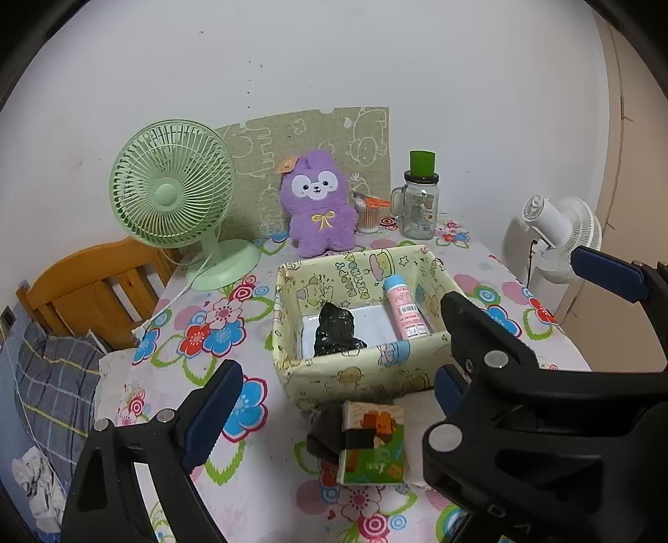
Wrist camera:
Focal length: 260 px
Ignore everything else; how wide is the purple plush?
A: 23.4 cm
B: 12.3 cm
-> B
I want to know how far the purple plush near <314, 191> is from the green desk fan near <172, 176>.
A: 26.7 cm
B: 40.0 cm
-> A
